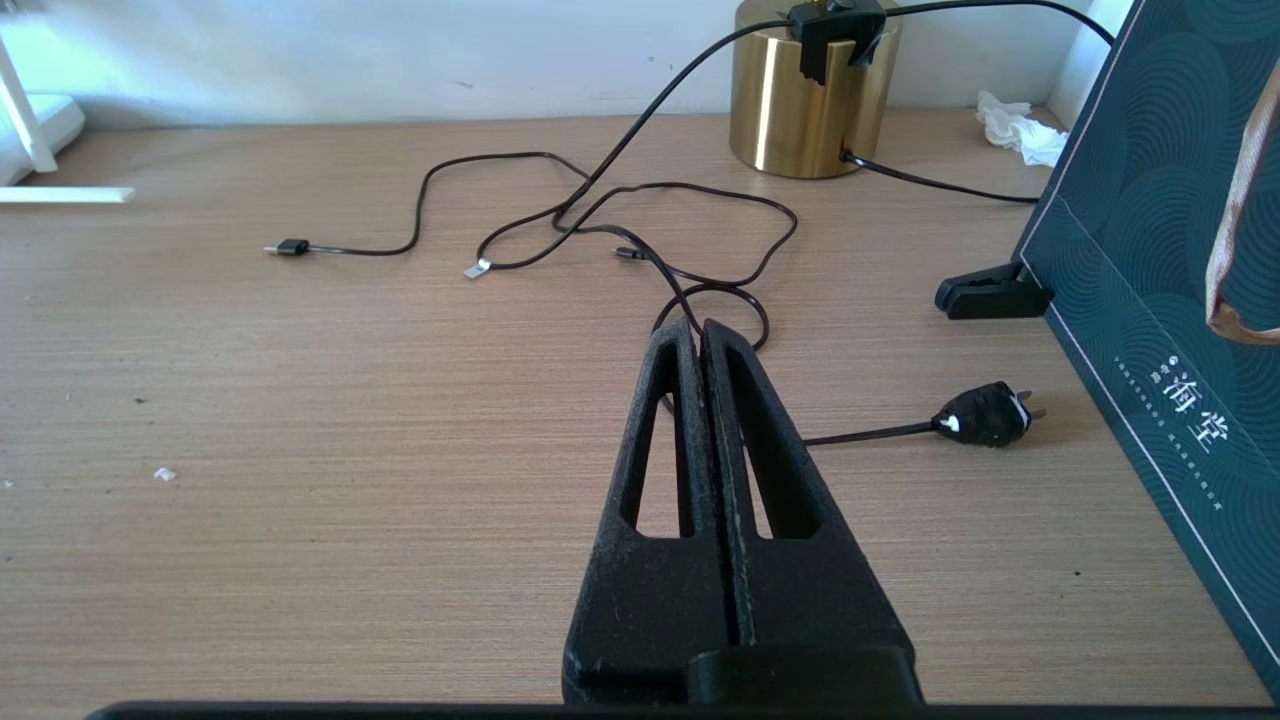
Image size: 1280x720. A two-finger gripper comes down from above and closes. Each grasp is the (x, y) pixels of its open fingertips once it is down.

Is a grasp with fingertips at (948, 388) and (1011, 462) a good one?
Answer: Yes

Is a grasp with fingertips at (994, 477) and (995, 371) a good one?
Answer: Yes

